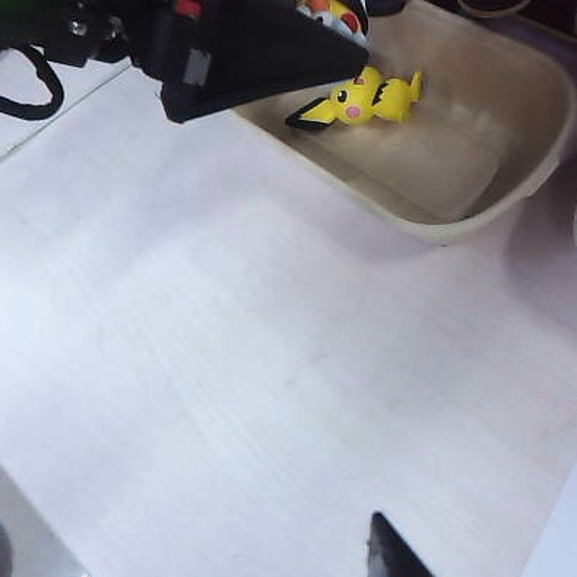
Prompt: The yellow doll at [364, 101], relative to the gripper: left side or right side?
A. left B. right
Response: B

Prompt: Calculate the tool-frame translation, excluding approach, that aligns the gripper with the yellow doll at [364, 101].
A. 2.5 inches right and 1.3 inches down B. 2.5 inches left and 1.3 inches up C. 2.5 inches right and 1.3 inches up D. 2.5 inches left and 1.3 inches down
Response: A

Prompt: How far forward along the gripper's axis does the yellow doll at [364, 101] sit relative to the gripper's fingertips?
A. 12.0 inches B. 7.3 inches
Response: A

